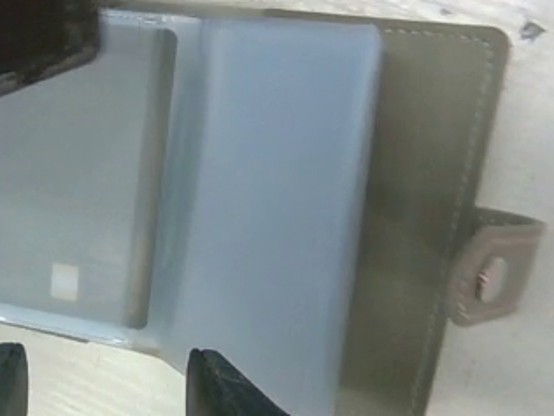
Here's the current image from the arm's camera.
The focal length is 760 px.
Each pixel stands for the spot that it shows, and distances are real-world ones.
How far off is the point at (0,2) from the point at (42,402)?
0.164 m
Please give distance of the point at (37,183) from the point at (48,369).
0.065 m
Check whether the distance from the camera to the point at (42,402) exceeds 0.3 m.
No
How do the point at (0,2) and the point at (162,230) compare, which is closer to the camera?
The point at (0,2)
